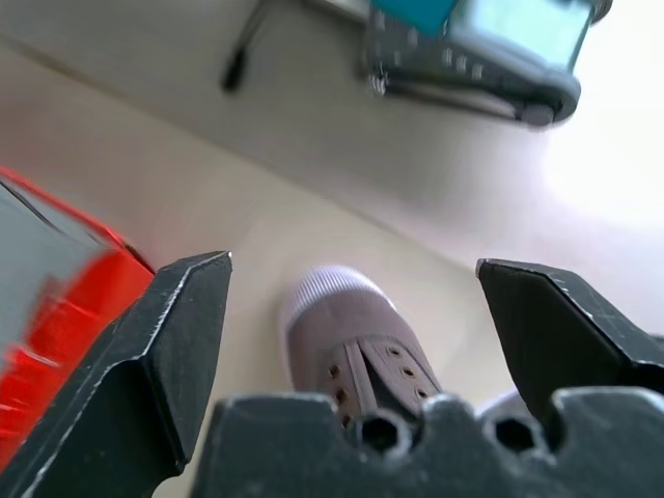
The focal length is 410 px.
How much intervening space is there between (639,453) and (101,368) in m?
0.07

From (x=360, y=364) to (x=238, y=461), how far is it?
13.5cm

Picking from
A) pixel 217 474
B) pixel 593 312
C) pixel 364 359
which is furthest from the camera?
pixel 364 359

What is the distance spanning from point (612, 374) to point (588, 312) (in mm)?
10

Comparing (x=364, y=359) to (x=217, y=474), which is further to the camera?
(x=364, y=359)

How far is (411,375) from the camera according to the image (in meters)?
0.17

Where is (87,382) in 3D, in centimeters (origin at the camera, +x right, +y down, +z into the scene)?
(-3.3, 1.8, 5.6)

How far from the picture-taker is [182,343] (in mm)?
69

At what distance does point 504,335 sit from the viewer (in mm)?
95

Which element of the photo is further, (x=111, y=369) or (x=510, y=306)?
(x=510, y=306)

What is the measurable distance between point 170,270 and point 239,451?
0.143 feet

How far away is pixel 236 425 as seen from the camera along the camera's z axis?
1.87 inches

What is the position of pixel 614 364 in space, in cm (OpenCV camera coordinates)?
(4.4, 1.8, 6.1)

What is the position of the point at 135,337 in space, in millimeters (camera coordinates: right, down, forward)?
(-29, 14, 62)

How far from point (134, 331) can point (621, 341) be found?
2.96 inches

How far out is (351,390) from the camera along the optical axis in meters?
0.16

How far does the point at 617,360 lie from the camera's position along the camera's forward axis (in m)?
0.06

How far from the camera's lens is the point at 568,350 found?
0.231 ft

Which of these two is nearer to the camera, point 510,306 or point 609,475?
point 609,475

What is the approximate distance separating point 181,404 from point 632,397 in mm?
65

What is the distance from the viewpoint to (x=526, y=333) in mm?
83

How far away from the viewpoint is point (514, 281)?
0.09m

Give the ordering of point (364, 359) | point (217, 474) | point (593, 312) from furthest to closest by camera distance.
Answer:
1. point (364, 359)
2. point (593, 312)
3. point (217, 474)
